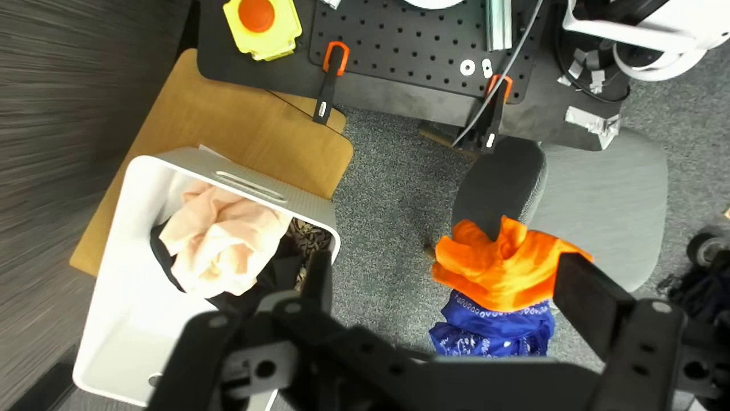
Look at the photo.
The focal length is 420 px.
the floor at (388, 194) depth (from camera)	142.3 centimeters
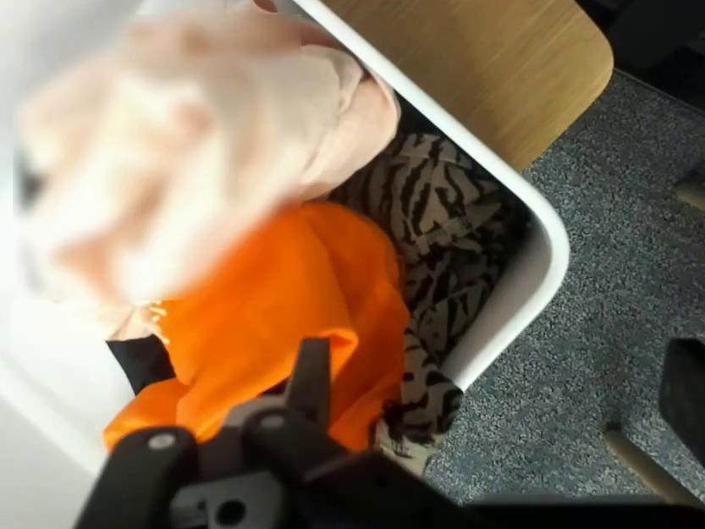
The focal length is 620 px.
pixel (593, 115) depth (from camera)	97.0 centimeters
